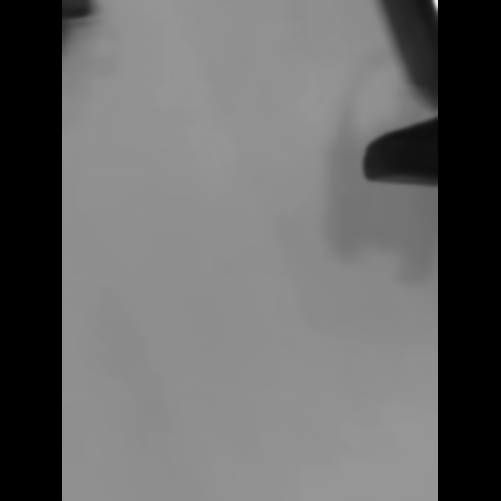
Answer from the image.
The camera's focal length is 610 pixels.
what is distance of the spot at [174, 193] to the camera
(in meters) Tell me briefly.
From the lens, the spot at [174, 193] is about 0.558m away.
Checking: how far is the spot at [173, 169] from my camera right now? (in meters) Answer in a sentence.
In this image, the depth of the spot at [173, 169] is roughly 0.555m.
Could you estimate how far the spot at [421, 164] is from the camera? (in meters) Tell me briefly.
The spot at [421, 164] lies at roughly 0.101m from the camera.
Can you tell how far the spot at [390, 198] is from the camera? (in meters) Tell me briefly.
The camera is separated from the spot at [390, 198] by 0.534m.
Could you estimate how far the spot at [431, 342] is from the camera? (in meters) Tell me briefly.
The camera is separated from the spot at [431, 342] by 0.546m.
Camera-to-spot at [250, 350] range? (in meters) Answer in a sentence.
The range from the camera to the spot at [250, 350] is 0.568m.
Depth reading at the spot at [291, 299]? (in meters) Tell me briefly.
Measured from the camera, the spot at [291, 299] is 0.557m away.
